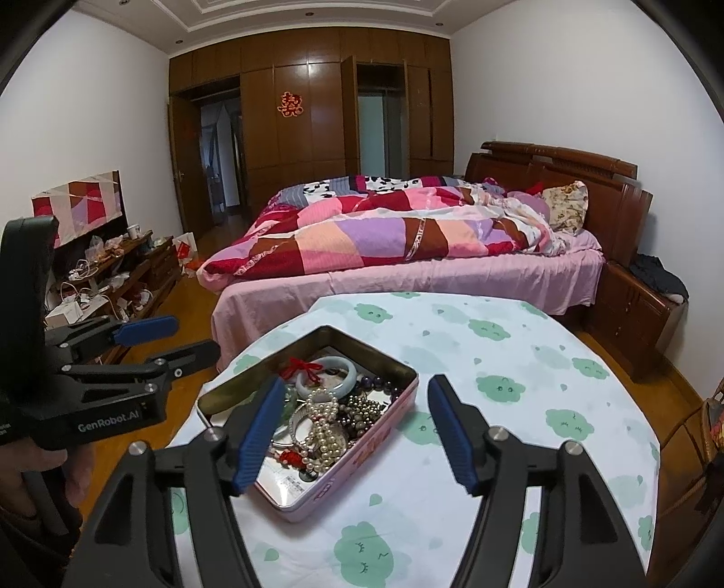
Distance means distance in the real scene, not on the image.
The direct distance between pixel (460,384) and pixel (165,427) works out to 1163 mm.
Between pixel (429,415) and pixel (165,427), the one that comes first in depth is pixel (429,415).
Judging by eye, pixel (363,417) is 262 mm from the camera.
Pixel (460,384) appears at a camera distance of 316 mm.
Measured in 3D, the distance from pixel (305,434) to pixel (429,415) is 135 mm.
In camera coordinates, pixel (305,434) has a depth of 264 mm.
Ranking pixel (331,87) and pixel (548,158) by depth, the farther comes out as pixel (331,87).
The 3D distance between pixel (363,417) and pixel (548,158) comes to 2305 mm.
